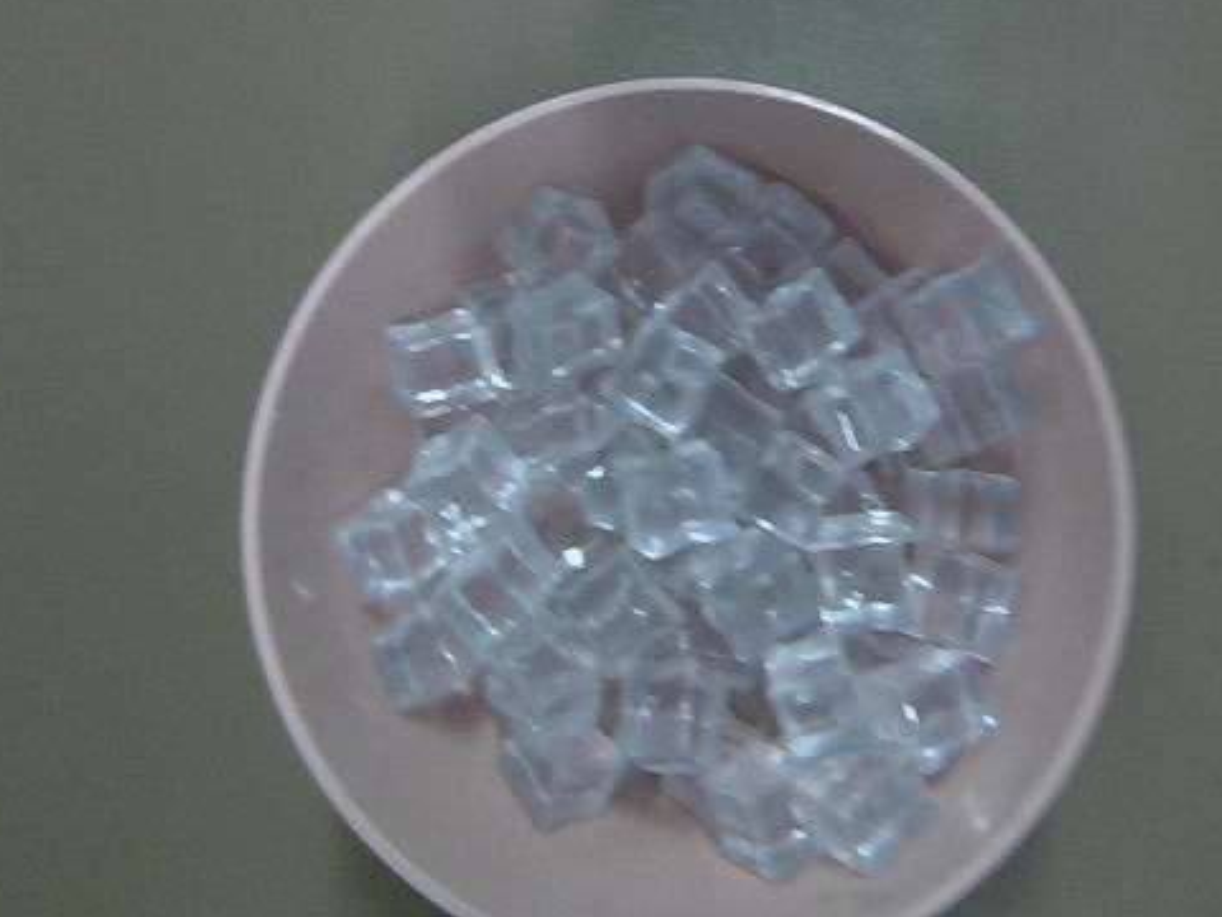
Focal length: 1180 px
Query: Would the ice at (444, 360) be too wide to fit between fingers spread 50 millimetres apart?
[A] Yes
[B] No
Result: [B] No
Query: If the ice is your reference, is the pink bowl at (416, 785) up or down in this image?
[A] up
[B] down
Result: [B] down
